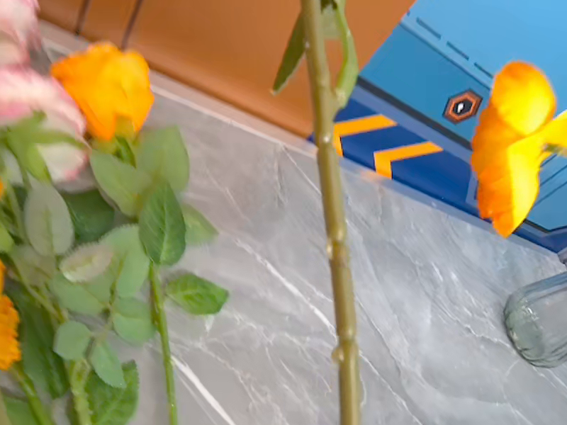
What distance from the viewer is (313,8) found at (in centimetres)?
10.5

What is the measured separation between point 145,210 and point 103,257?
0.059 metres

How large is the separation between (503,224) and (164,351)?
0.749 feet

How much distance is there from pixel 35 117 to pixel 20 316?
0.110m

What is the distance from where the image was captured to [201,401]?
0.318 m

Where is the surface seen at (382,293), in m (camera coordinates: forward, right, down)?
(0.475, 0.103, 0.079)

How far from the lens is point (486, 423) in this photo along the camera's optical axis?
456 millimetres

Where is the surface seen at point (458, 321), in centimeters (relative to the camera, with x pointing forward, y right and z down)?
(52.2, 20.6, 11.8)

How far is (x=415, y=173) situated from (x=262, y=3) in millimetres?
292

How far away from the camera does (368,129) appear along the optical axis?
0.573 metres

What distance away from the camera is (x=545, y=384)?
553 mm

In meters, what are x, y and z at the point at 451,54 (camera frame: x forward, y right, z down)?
(0.501, 0.178, -0.151)

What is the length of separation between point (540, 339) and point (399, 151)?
28.1cm

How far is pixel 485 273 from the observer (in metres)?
0.611

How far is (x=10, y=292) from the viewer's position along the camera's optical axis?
278mm

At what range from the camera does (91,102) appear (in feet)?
1.158

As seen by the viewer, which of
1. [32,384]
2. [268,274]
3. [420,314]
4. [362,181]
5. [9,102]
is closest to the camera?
[32,384]

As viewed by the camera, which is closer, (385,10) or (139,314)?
(139,314)

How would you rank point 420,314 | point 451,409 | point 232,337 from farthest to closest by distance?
point 420,314, point 451,409, point 232,337

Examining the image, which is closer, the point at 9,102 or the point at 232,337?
the point at 9,102

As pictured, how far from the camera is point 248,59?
495mm

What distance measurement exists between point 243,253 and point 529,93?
268mm
